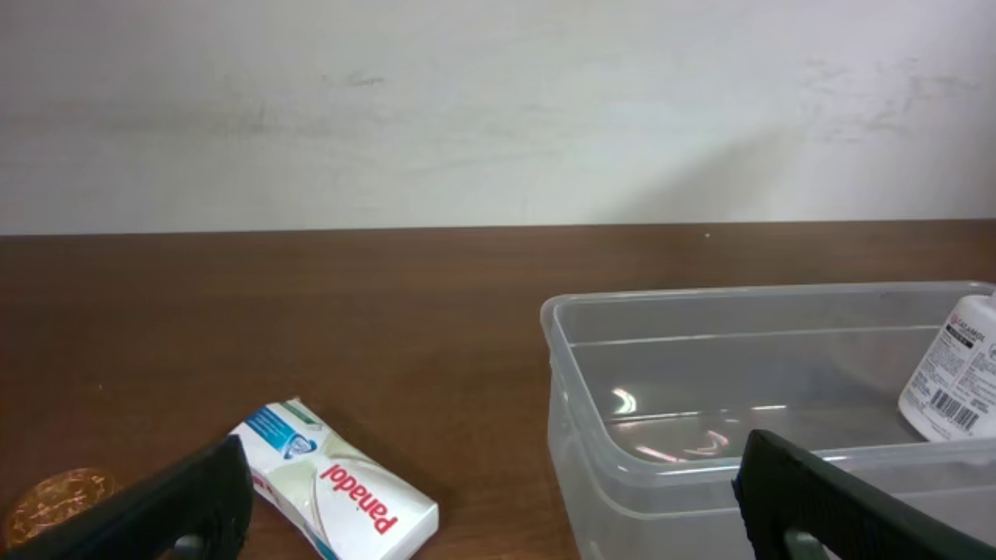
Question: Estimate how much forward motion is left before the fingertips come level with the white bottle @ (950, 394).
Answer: 18.3 centimetres

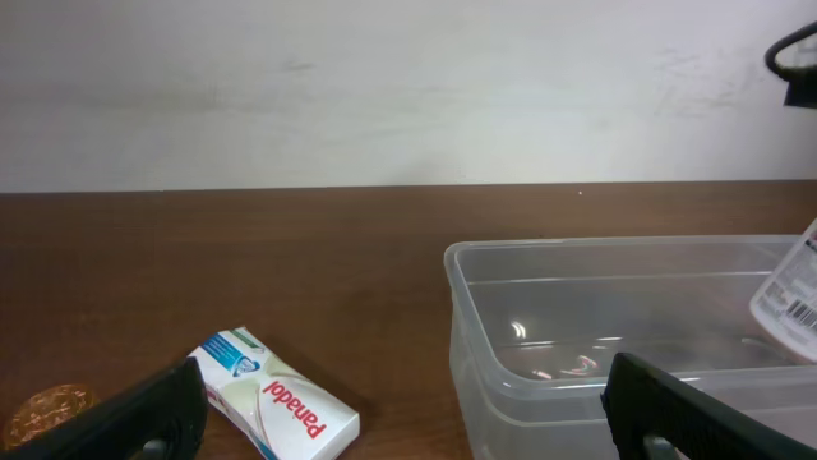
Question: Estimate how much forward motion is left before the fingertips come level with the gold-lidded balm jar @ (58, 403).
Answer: 8.7 centimetres

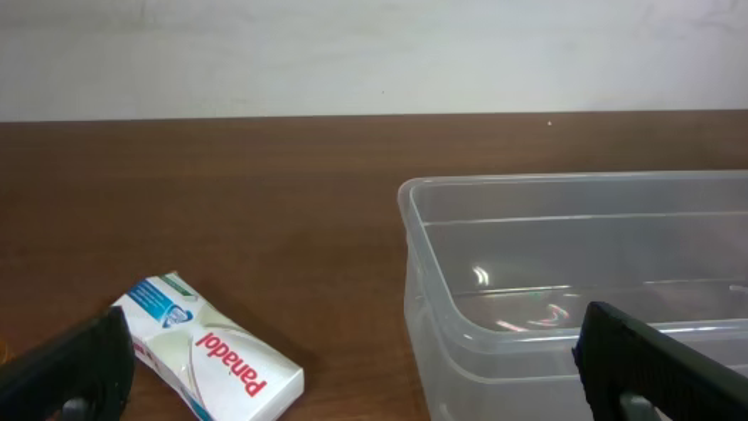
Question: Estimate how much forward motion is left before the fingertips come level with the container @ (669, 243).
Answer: 21.3 centimetres

